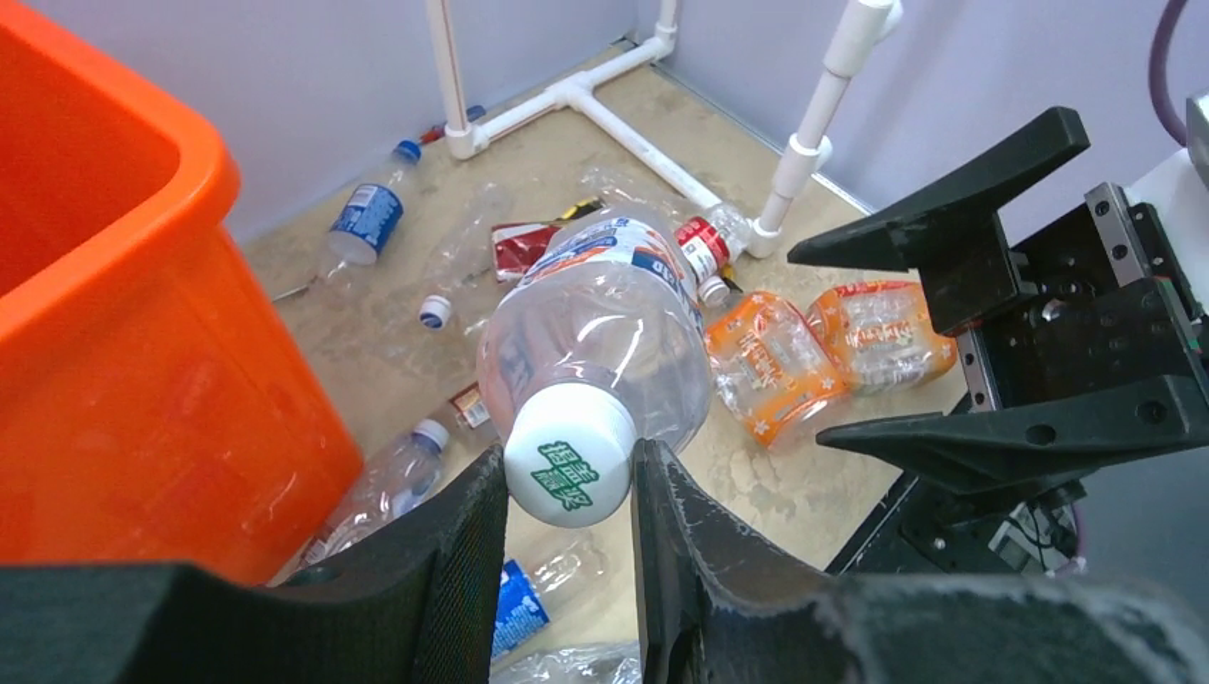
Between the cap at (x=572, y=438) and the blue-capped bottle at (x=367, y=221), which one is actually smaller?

the cap

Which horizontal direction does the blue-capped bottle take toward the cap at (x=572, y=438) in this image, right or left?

right

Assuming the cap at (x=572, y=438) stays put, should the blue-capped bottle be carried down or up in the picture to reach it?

down

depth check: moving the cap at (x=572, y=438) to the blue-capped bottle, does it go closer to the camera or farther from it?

farther

